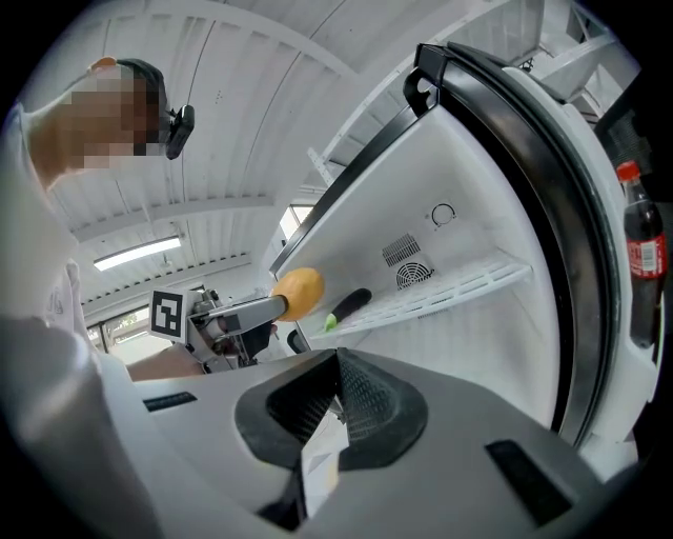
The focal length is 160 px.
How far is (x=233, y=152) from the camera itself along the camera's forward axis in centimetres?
128.2

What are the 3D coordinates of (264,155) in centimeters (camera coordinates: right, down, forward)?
(-85.0, -133.8, 152.9)

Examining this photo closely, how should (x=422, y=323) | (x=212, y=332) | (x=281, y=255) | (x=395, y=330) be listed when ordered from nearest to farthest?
1. (x=212, y=332)
2. (x=281, y=255)
3. (x=422, y=323)
4. (x=395, y=330)

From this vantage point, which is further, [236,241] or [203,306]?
[236,241]

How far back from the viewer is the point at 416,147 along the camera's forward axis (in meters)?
0.126

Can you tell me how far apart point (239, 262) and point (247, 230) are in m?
1.023

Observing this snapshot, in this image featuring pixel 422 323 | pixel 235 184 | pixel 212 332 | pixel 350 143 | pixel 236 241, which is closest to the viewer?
pixel 212 332

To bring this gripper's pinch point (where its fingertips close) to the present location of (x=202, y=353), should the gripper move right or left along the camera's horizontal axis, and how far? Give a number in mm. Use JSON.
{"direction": "left", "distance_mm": 154}

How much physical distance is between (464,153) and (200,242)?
3267 millimetres

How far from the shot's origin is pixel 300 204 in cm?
492.7

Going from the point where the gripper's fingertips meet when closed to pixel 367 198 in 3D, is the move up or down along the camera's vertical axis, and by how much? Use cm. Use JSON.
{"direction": "up", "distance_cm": 14.6}

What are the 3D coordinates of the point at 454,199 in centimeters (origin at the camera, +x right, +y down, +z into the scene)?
(22.2, -13.2, 24.5)

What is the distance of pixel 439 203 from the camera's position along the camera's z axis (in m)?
0.270

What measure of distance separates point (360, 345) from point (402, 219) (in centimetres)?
32.7

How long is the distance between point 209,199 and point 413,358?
8.259ft

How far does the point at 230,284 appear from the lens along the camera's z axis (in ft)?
10.034

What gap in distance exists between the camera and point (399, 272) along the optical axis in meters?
0.355

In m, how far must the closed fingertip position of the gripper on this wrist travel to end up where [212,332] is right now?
0.160

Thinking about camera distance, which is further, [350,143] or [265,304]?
[350,143]

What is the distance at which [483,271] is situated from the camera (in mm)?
150

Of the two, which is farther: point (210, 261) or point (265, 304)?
point (210, 261)

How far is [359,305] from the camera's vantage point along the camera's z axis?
0.359 metres

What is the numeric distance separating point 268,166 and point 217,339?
2.199m

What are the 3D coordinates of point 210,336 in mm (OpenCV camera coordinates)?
(-159, 84, 160)

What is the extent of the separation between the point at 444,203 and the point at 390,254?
0.162 m

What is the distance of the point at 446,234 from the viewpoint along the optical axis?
27.5cm

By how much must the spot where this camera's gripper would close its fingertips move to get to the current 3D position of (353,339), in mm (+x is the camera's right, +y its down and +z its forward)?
(49, 126, 280)
